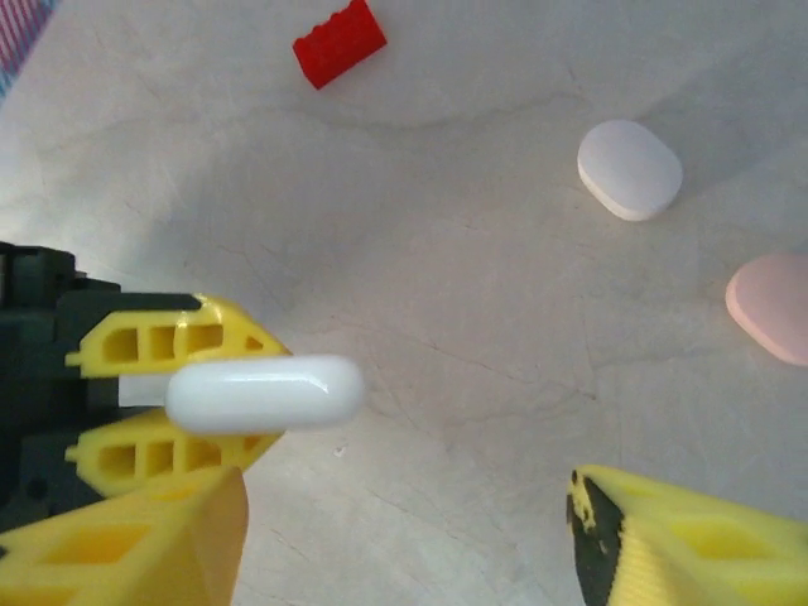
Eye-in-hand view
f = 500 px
How much farther forward along the approach axis is the red brick near (x=338, y=42) than the fingertips? Answer: 0.332 metres.
Move the end effector until it points at the red brick near (x=338, y=42) — how far in each direction, sideways and vertical? Answer: Left: 0.046 metres, then up: 0.085 metres.
